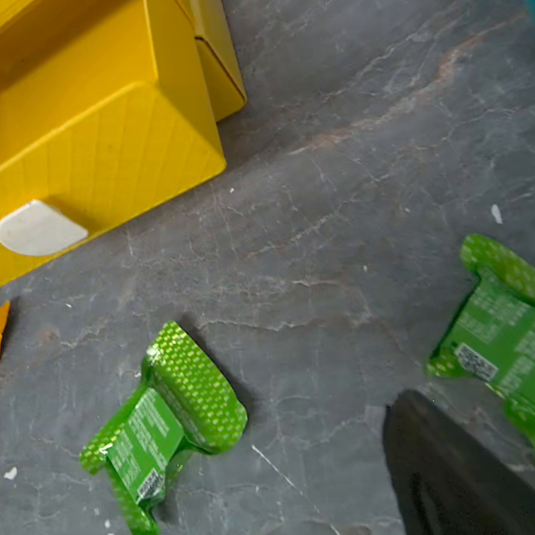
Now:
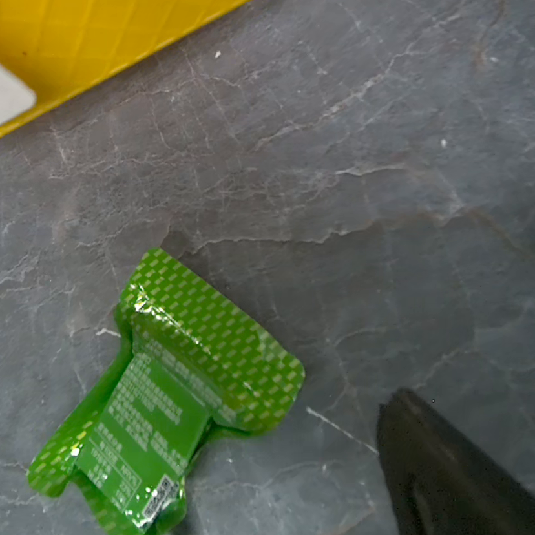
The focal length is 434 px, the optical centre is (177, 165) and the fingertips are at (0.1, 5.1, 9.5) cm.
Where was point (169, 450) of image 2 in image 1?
[158, 453]
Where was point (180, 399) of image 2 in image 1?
[169, 421]
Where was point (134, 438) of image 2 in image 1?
[140, 442]
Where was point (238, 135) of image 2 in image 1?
[236, 248]
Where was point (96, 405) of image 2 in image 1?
[122, 419]
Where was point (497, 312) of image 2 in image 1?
[382, 395]
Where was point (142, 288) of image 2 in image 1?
[161, 347]
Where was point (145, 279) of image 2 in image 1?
[163, 341]
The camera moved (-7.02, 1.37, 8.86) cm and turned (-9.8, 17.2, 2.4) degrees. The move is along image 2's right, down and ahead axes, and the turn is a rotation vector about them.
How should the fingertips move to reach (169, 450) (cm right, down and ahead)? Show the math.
Same point in image 1: (158, 453)
Lens distortion: small
Without the rotation = (158, 453) rotated by (9.8, -17.2, -2.4) degrees = (40, 371)
Parallax in x = 40 - 169 = -129 px
Pixels from centre = 40 - 177 = -137 px
Depth = (focal length * move right - pixels from centre * move ahead) / parallax = (434 * (-7.02) - (-137) * 8.86) / (-129) = (-3046.68 - (-1213.82)) / (-129) = -1832.86 / (-129) = 14.2 cm
Right of the camera ≈ -0.2 cm
Down from the camera ≈ 8.7 cm
From the fingertips = (right, down, depth) - fingertips = (-0.2, 8.7, 14.2) - (0.1, 5.1, 9.5) = (-0.3, 3.6, 4.7) cm
Between the fingers? no
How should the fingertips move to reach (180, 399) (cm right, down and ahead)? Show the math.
Same point in image 1: (169, 421)
Lens distortion: small
Without the rotation = (169, 421) rotated by (9.8, -17.2, -2.4) degrees = (49, 341)
Parallax in x = 49 - 180 = -131 px
Pixels from centre = 49 - 177 = -128 px
Depth = (focal length * move right - pixels from centre * move ahead) / parallax = (434 * (-7.02) - (-128) * 8.86) / (-131) = (-3046.68 - (-1134.08)) / (-131) = -1912.6 / (-131) = 14.6 cm
Right of the camera ≈ 0.1 cm
Down from the camera ≈ 7.3 cm
From the fingertips = (right, down, depth) - fingertips = (0.1, 7.3, 14.6) - (0.1, 5.1, 9.5) = (0.0, 2.2, 5.1) cm
Between the fingers? no
